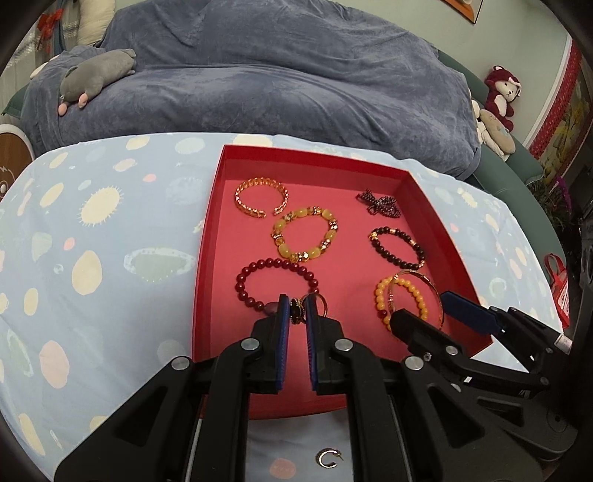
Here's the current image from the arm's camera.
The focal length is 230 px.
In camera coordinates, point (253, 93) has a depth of 24.7 inches.
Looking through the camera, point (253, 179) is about 10.0 inches away.
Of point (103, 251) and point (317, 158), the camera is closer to point (103, 251).
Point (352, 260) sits 8.9 inches from the camera.
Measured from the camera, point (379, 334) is 7.1 inches away.
